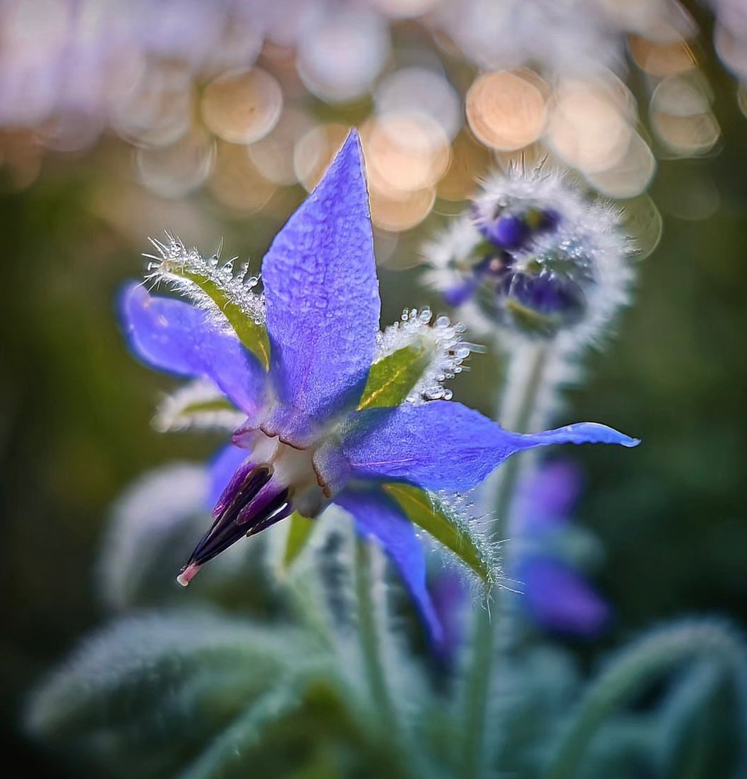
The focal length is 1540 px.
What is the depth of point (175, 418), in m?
0.074
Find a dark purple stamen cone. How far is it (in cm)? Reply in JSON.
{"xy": [240, 515], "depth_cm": 6.5}
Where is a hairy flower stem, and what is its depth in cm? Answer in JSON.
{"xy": [371, 637], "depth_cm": 7.8}
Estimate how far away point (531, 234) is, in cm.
6.9
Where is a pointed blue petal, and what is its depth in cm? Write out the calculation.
Position in the image: (323, 300)
Opposite edges: (304, 442), (353, 132)
Apparent size = √((353 − 304)² + (442 − 132)²) = 314 px
True size ≈ 1.3 cm
Distance = focal length × true size / apparent size = 1540 × 1.3 / 314 = 6.4 cm
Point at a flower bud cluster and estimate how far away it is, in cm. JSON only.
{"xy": [533, 260], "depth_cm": 6.7}
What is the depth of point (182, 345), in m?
0.068
